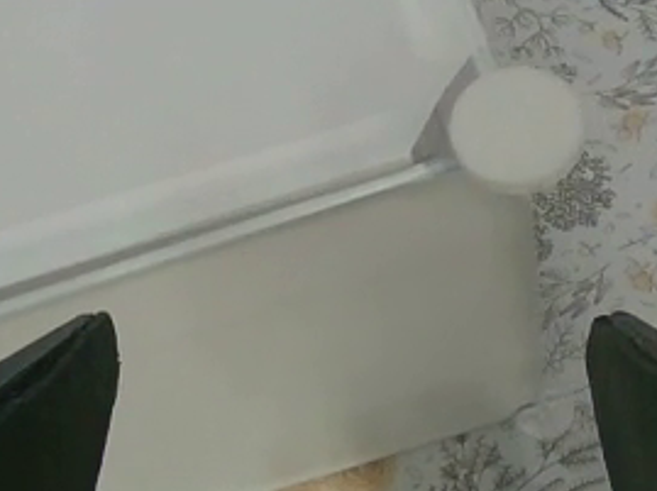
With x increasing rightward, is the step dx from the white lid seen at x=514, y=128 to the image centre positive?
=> No.
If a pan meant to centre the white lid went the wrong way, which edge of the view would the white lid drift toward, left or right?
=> Right.
